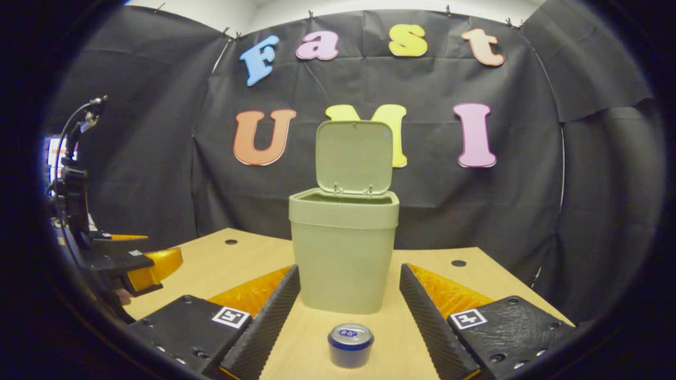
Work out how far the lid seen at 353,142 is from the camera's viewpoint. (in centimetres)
52
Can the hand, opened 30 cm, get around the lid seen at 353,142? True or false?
true
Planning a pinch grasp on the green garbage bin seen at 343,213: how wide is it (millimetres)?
192
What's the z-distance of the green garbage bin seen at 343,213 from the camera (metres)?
0.35
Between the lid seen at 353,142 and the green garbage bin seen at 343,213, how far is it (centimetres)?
24
